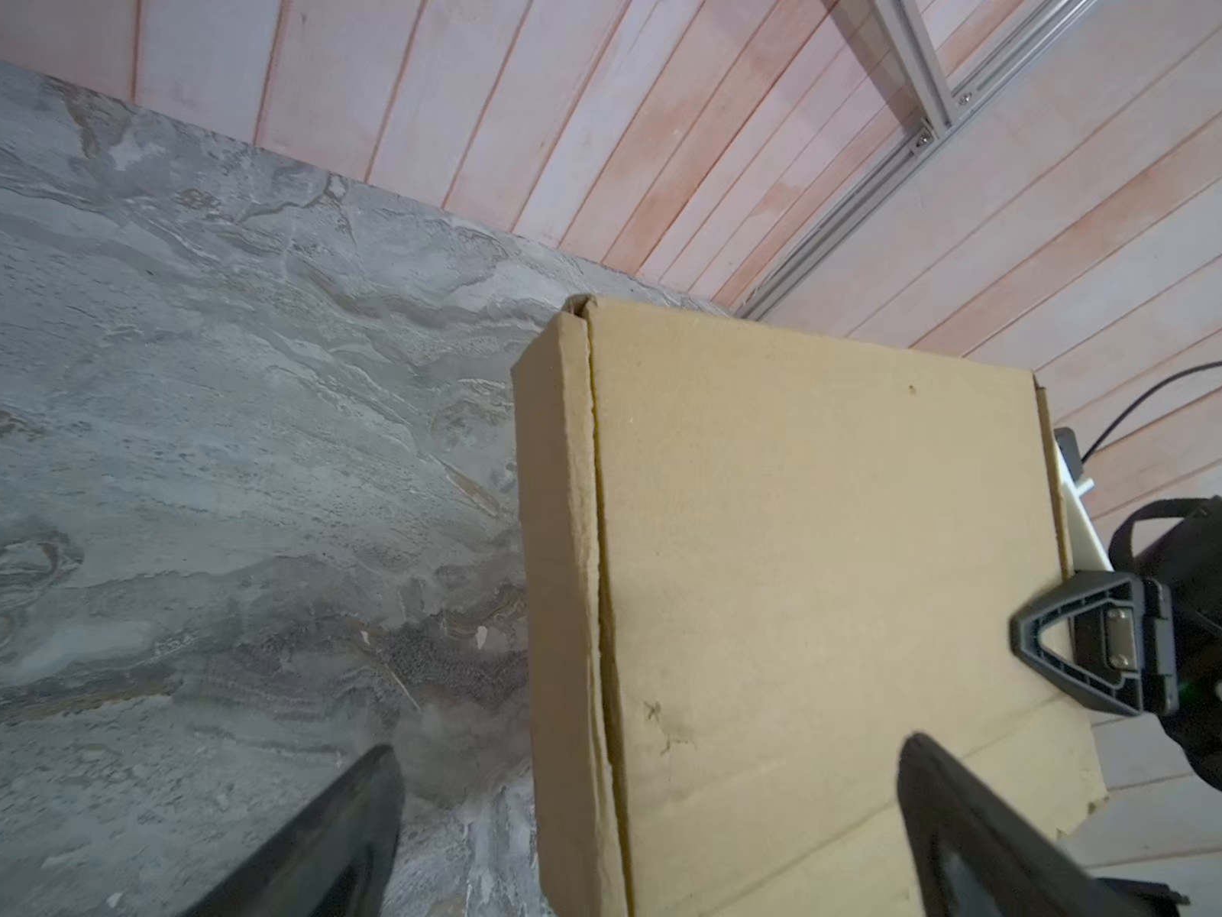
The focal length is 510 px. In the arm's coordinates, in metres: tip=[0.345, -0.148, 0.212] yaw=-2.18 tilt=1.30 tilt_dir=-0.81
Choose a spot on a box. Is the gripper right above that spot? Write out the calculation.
Box: pixel (788, 504)
Going straight down, the gripper lands at: (343, 904)
Error right in the picture ≈ 0.055 m
Error up in the picture ≈ 0.082 m
Picture right, in the arm's axes = (cos(yaw), sin(yaw)) = (cos(-2.18), sin(-2.18)) = (-0.572, -0.820)
Picture up, in the arm's axes = (-sin(yaw), cos(yaw)) = (0.820, -0.572)
Move = error right × picture right + error up × picture up = 0.055 × (-0.572, -0.820) + 0.082 × (0.820, -0.572) = (0.036, -0.092) m
Goal = tip + move = (0.345, -0.148) + (0.036, -0.092) = (0.381, -0.240) m
Distance to move = √(0.036² + (-0.092)²) = 0.099 m
Lined up (within 0.02 m)? 0.099 ≥ 0.02, so no
